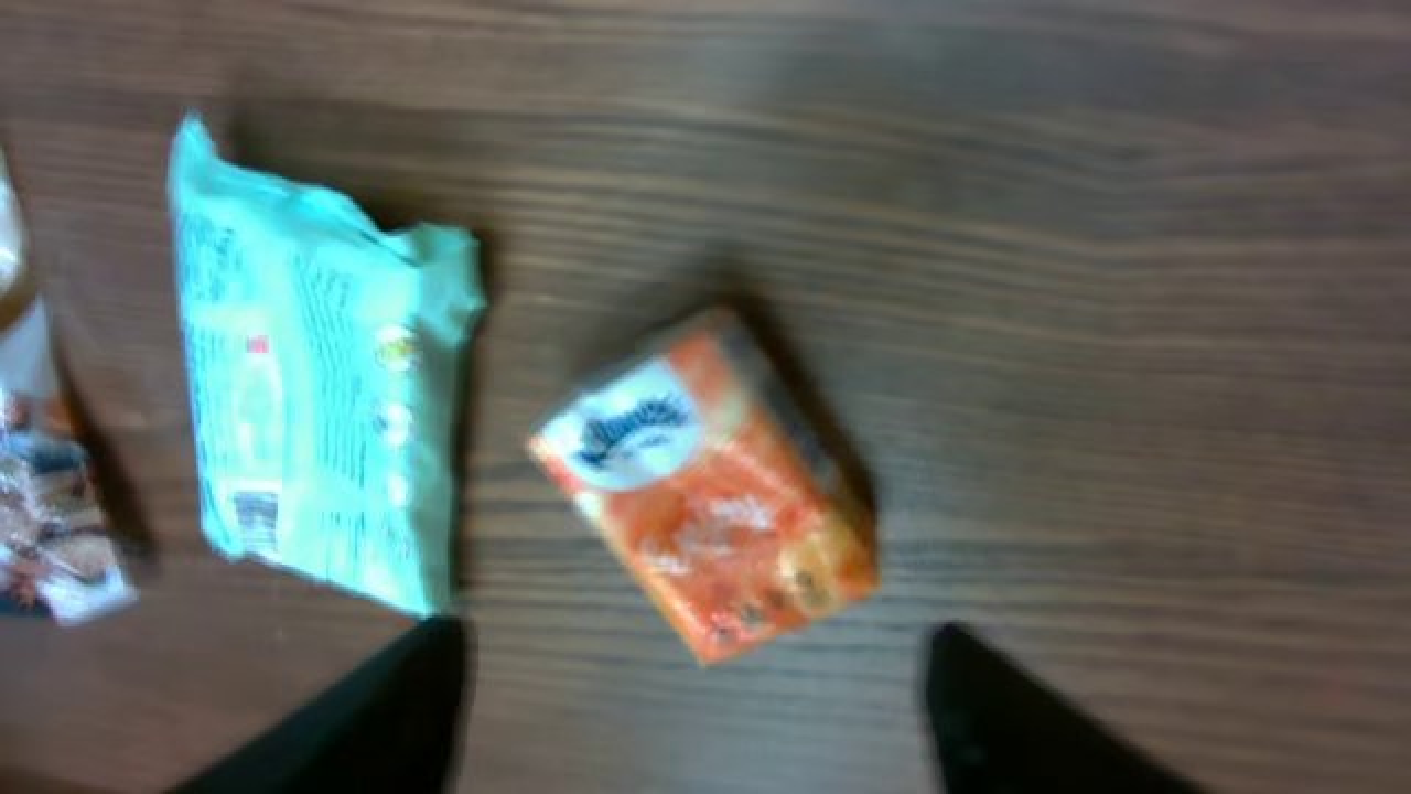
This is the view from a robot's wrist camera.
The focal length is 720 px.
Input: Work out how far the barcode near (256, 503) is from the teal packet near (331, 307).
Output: 7.4 centimeters
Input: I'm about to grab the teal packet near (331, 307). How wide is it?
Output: 6.8 centimeters
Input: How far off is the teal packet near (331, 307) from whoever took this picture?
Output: 15.8 centimeters
